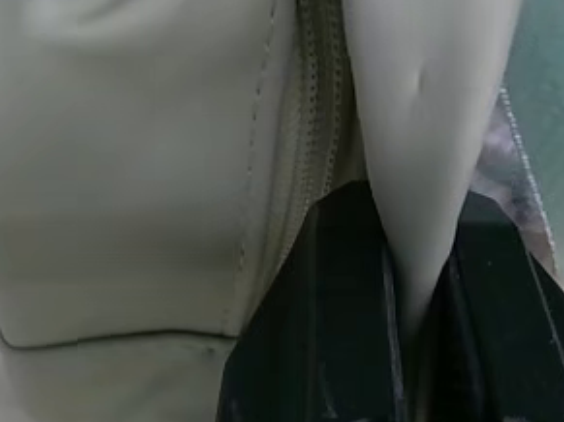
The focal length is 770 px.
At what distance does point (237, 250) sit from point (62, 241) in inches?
0.93

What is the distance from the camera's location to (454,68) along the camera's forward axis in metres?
0.068

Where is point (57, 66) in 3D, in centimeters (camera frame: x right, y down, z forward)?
(-2.6, -1.7, 9.0)

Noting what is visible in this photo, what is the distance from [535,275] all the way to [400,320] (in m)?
0.014

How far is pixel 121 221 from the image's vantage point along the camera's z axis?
101 millimetres

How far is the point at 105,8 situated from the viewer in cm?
8.9

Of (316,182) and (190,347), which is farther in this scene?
(190,347)

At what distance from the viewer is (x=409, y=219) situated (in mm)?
71

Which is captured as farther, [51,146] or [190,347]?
[190,347]

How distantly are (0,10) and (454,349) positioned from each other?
6.6 cm

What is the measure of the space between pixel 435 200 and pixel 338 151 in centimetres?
2.3

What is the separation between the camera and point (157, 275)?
0.106 meters

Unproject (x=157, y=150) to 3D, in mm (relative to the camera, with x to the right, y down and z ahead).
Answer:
(-15, -8, 95)

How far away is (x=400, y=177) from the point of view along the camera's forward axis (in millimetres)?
71

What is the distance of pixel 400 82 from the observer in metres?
0.069

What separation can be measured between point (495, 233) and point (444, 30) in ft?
0.065

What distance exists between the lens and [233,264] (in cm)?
10.2

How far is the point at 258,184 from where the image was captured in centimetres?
9.5

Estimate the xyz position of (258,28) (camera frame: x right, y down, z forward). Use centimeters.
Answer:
(-0.3, -2.1, 8.5)
